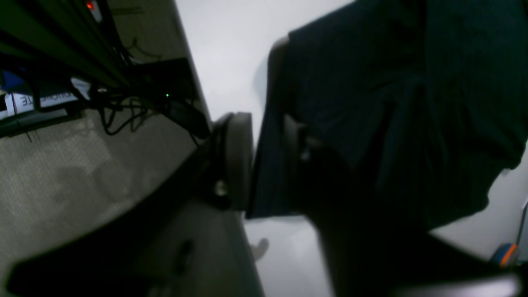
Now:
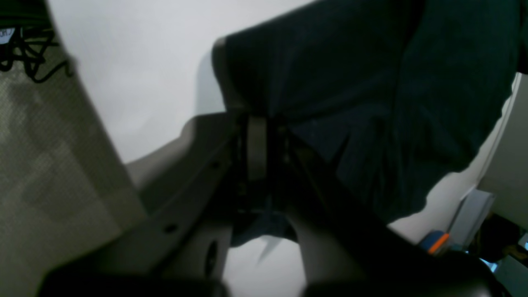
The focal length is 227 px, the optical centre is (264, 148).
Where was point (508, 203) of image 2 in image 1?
out of view
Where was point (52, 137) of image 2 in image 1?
[113, 184]
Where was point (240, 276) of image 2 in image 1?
[294, 242]
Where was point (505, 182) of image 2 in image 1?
out of view
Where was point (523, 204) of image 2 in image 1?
out of view
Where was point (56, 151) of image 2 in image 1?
[116, 196]
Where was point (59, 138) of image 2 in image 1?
[119, 185]
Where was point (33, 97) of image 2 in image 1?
[101, 150]
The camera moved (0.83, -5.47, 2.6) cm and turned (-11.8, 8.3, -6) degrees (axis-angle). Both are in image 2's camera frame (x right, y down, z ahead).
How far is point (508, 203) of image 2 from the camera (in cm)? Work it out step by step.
Same point in image 1: out of view, so can't triangulate
Estimated depth: about 58.8 cm
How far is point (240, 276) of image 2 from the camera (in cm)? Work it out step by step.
Same point in image 1: (294, 242)
Lens distortion: small
With the camera's turn undone = (294, 242) rotated by (11.8, -8.3, 6) degrees = (253, 191)
Parallax in y = 191 - 276 = -85 px
Pixels from centre = 191 - 148 = 43 px
Depth = (focal length * move down - pixels from centre * move ahead) / parallax = (227 * (-5.47) - 43 * 2.6) / (-85) = (-1241.69 - 111.8) / (-85) = -1353.49 / (-85) = 15.9 cm
